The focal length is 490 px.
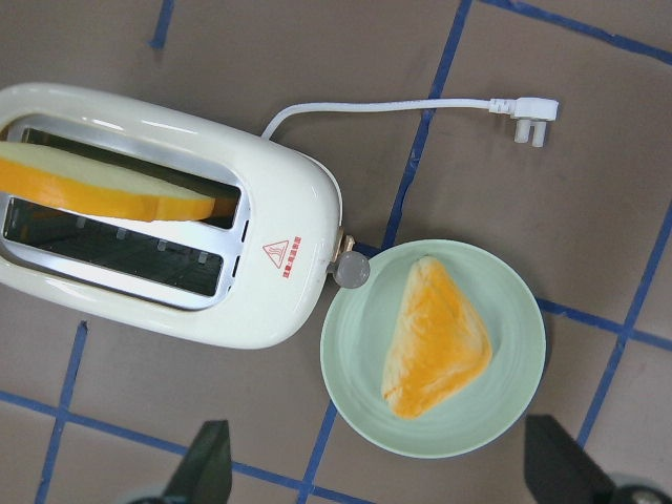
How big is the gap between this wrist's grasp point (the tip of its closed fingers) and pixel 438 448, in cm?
31.7

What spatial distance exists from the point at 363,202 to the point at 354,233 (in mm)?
29

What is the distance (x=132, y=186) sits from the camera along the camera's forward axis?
0.786 feet

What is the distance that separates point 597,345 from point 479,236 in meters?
0.152

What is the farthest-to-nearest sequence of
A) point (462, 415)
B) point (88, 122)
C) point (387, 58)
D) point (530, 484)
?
point (462, 415)
point (387, 58)
point (88, 122)
point (530, 484)

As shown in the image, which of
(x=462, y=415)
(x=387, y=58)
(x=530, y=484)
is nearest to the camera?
(x=530, y=484)

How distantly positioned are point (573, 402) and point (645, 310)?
0.107m

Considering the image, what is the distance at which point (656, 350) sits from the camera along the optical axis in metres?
0.449

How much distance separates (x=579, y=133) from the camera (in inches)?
16.71

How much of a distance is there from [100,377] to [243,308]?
0.838 feet

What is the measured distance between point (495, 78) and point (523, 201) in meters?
0.109

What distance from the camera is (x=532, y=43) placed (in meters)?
0.415

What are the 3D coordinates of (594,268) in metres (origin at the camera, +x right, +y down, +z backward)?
(0.231, 0.015, -0.440)

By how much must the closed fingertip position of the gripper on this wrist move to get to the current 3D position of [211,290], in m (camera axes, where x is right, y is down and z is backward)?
(-0.089, -0.034, -0.139)

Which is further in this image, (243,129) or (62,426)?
(62,426)

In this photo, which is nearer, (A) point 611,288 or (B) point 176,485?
(B) point 176,485

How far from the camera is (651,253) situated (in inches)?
17.24

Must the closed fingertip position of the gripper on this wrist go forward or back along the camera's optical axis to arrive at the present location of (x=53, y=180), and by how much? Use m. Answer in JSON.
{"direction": "forward", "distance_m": 0.051}

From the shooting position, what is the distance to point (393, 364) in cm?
41.6

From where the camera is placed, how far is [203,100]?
425 millimetres

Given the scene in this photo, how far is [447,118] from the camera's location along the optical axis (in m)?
0.424

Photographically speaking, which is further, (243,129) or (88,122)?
(243,129)

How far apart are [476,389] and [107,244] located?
33.3cm

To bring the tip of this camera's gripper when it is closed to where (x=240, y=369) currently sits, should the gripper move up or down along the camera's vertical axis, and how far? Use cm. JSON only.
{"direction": "down", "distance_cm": 5.2}

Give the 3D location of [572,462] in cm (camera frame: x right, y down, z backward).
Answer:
(5.6, 5.1, -11.7)

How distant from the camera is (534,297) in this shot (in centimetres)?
44.4

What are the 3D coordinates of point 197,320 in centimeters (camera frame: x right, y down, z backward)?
(-8.2, 4.0, -28.7)
